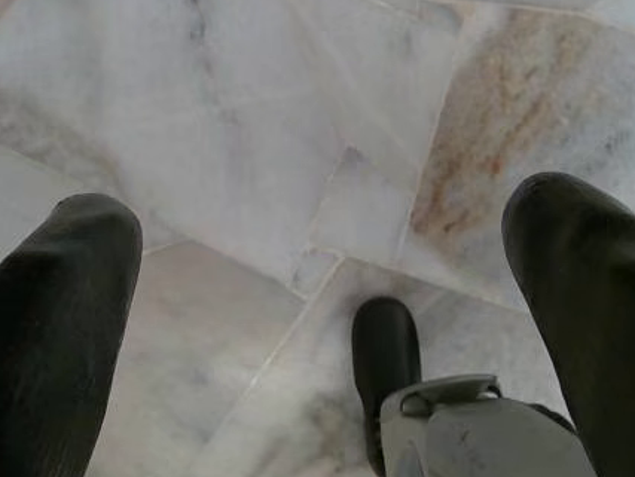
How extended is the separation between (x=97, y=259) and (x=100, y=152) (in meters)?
0.61

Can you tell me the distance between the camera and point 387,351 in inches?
24.20

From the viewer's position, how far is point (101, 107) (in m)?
0.64

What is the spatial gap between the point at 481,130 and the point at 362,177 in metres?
0.13

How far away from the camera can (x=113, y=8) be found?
0.63 metres

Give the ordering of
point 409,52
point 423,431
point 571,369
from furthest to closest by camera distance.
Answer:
point 409,52 → point 423,431 → point 571,369

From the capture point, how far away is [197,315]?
652 millimetres

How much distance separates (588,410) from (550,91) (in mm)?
618

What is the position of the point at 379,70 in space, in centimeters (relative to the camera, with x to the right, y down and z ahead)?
(6.6, -17.7, 63.3)

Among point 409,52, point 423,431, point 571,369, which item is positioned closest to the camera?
point 571,369

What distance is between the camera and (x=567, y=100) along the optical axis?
0.64m

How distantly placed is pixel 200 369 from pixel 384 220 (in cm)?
25.2

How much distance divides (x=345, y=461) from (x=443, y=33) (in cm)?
46.5

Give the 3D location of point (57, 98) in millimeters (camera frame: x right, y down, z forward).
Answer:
(-283, -152, 640)

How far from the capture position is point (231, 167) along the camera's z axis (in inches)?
25.26

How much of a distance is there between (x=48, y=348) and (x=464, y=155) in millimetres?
612

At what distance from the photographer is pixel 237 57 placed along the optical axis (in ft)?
2.08

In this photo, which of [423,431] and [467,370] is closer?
[423,431]

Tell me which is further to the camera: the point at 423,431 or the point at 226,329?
the point at 226,329

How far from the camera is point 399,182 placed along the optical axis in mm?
642

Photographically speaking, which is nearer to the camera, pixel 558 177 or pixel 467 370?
pixel 558 177

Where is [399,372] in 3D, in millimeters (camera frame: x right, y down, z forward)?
(79, 130, 607)

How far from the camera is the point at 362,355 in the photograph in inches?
24.70
